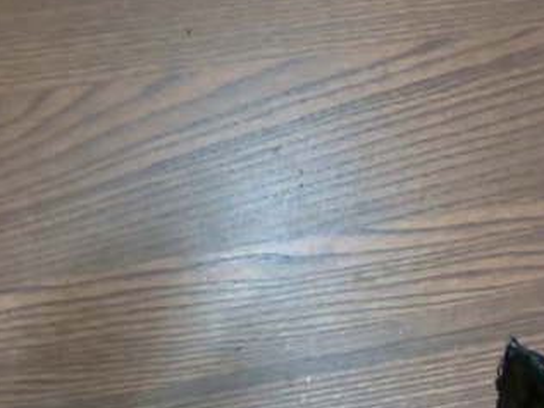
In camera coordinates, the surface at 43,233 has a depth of 33.5 centimetres.
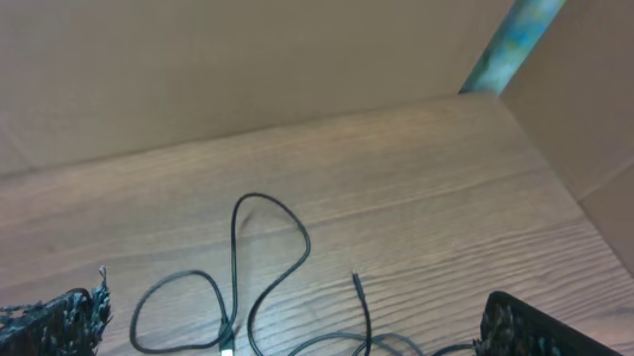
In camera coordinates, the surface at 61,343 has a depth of 7.6 centimetres.
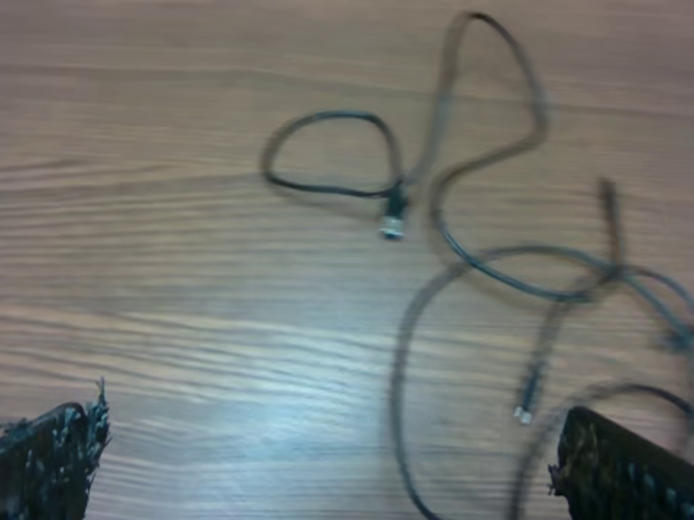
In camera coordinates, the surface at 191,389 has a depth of 29.6 centimetres.
